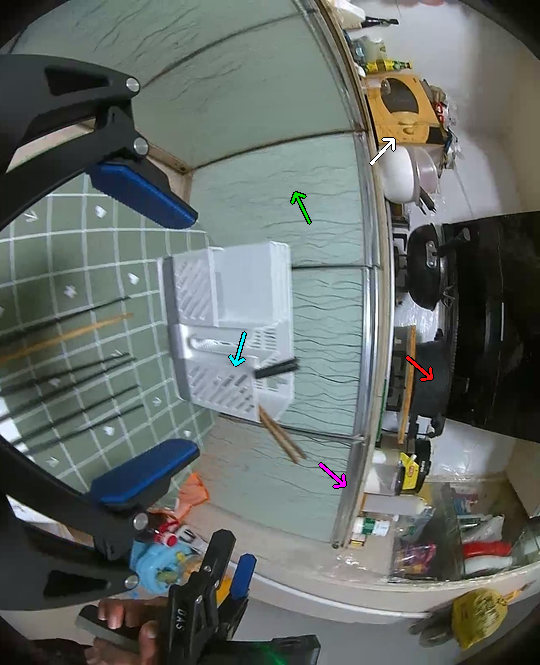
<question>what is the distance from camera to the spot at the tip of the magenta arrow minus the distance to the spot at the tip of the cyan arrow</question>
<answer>My estimate is 273 mm.</answer>
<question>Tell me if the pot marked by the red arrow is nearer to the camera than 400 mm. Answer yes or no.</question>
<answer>no</answer>
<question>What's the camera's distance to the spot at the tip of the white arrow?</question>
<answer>It's about 669 mm away.</answer>
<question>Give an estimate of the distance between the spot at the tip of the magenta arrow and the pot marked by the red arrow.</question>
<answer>Around 444 mm, point to point.</answer>
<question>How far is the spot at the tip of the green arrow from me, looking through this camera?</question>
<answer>I'd say 667 mm.</answer>
